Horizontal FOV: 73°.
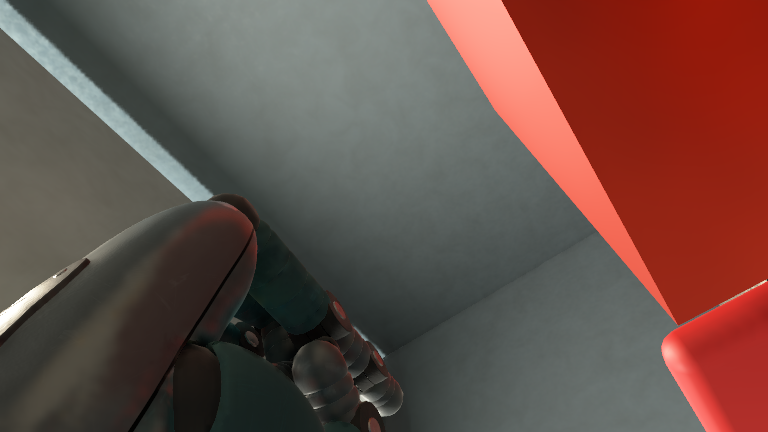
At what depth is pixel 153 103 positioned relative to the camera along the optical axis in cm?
550.1

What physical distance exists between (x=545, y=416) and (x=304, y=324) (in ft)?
20.115

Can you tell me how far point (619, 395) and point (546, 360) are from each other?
0.949 metres

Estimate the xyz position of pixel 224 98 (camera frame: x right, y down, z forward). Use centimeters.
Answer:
(-171.3, -126.2, 555.3)

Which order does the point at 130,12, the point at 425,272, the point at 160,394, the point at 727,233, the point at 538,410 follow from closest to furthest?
the point at 160,394 → the point at 727,233 → the point at 130,12 → the point at 538,410 → the point at 425,272

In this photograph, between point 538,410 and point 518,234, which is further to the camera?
point 518,234

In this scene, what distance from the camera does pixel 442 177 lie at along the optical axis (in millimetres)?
6330

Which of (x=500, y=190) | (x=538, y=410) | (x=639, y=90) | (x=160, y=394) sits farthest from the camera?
(x=500, y=190)

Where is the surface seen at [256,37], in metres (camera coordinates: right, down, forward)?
(-1.299, -1.818, 5.268)

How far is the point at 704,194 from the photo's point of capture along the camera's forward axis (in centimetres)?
68.9

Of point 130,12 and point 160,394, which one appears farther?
point 130,12

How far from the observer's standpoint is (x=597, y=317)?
19.948 feet

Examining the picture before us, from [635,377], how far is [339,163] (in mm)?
3934

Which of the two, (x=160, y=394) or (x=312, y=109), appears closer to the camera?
(x=160, y=394)

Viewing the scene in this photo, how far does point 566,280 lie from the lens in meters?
6.738

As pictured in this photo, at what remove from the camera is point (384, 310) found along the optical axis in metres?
7.335

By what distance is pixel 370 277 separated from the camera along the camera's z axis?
275.83 inches

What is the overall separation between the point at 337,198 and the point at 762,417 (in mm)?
5519

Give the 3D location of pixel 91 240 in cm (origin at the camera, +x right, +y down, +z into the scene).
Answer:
(-245.6, 20.6, 434.1)

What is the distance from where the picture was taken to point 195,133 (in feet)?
18.760

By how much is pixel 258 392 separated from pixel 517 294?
23.950 feet

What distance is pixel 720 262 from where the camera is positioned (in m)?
0.756

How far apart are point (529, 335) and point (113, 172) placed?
508.1 cm
